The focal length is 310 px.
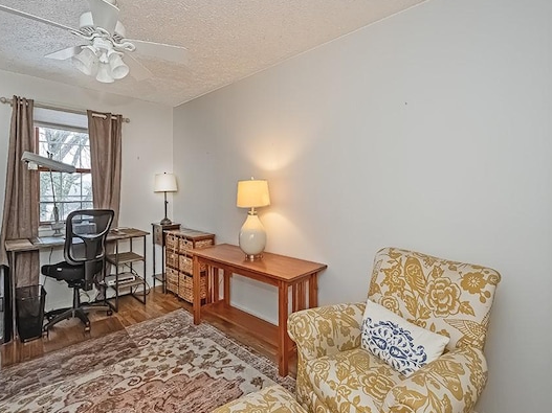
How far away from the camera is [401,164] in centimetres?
209

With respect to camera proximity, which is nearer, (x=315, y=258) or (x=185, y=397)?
(x=185, y=397)

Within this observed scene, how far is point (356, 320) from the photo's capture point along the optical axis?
1.85m

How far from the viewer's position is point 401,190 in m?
2.10

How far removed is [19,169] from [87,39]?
1.96m

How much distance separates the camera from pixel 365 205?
229 cm

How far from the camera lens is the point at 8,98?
9.35 ft

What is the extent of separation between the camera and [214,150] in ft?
11.7

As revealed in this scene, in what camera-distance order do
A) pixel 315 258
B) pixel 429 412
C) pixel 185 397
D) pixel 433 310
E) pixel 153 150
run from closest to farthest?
pixel 429 412 < pixel 433 310 < pixel 185 397 < pixel 315 258 < pixel 153 150

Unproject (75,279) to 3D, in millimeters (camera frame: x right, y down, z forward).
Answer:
(-1900, 691, 2825)

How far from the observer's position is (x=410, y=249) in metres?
2.08

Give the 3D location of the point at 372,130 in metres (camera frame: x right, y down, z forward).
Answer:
(0.68, -0.55, 2.21)

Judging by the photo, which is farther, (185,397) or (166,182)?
(166,182)

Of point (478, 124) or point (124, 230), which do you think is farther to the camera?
point (124, 230)

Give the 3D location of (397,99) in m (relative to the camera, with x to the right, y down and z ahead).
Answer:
(0.81, -0.72, 2.08)

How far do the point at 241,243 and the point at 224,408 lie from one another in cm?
148

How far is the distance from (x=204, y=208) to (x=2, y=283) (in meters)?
2.03

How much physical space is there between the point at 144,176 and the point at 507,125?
3.72m

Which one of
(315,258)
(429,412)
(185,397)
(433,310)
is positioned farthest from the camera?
(315,258)

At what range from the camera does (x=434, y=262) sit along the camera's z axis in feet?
5.82

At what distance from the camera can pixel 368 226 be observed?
2.28 metres

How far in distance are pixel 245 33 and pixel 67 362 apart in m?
2.83

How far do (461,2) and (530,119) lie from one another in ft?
2.58
